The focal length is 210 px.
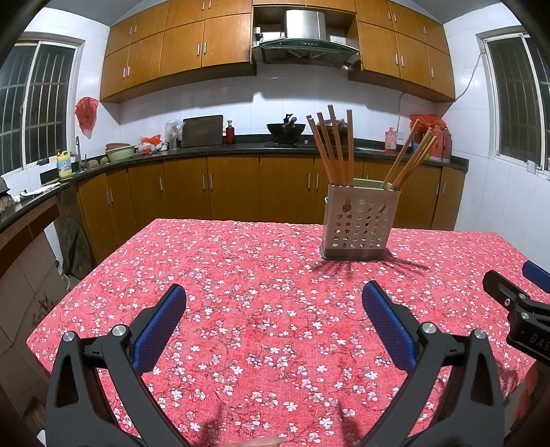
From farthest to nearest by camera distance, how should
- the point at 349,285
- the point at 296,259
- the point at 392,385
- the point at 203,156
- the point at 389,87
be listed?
the point at 389,87 > the point at 203,156 > the point at 296,259 > the point at 349,285 > the point at 392,385

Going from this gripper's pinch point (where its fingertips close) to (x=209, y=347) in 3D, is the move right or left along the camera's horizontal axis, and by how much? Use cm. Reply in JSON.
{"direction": "left", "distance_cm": 7.6}

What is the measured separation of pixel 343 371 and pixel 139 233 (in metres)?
0.530

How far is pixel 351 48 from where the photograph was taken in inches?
45.63

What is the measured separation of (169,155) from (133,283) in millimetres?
1390

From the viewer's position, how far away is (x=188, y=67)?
1.300m

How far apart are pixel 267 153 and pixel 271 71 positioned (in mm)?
980

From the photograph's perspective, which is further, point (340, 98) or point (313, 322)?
point (340, 98)

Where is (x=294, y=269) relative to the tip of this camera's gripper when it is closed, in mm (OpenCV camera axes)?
(35, 45, 232)

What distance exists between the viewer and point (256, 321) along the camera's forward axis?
0.827 feet

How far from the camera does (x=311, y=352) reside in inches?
8.13

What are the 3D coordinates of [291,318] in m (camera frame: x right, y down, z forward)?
(0.022, 0.124, 0.259)

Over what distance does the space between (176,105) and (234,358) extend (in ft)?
7.453

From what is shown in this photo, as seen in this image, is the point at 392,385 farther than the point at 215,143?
No

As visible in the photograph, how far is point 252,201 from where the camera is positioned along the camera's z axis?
1545 mm

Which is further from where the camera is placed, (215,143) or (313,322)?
(215,143)

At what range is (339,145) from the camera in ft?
0.933

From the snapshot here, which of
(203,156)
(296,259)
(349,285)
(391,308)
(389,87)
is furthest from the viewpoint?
(389,87)

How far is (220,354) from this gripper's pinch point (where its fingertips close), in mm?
146

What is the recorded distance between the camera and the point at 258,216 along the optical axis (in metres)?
1.594

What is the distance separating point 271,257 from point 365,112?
1991 mm

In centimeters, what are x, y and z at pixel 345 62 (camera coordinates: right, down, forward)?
(64.4, -146.9, 143.9)

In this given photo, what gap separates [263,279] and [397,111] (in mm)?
2264

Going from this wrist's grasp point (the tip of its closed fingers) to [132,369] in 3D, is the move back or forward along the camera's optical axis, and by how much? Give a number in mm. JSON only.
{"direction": "back", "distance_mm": 85}

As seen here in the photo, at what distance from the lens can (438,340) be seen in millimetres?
53

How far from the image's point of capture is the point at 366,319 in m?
0.246

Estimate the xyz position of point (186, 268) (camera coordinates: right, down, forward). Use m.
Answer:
(-0.157, 0.080, 0.353)
